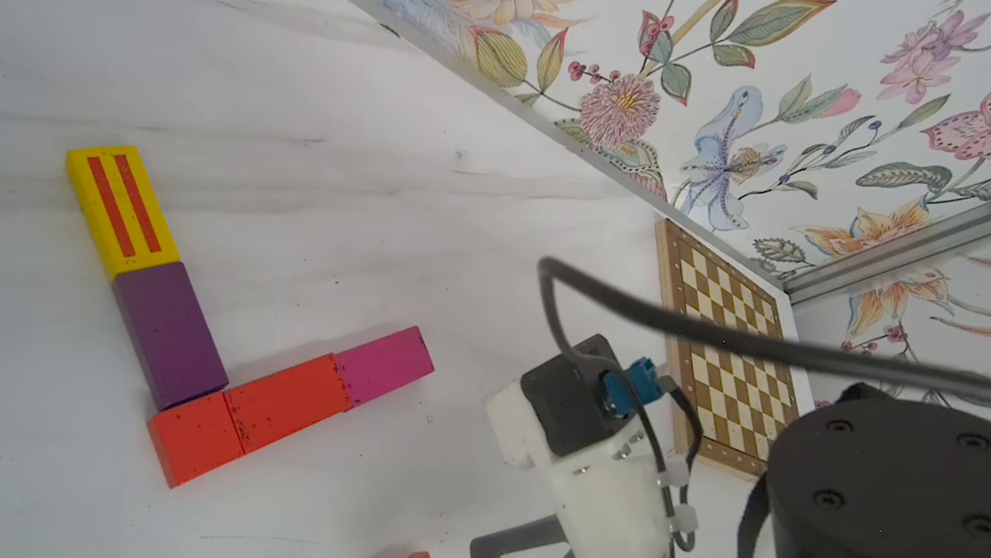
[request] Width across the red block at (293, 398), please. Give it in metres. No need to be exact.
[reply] 0.03 metres
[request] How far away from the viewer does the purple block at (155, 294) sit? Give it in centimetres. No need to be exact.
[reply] 25 centimetres
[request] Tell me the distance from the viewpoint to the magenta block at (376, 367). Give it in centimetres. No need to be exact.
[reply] 31 centimetres
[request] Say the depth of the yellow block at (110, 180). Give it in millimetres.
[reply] 256 millimetres
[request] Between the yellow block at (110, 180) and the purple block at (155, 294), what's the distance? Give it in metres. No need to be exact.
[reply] 0.05 metres
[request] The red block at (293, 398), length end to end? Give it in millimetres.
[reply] 55 millimetres
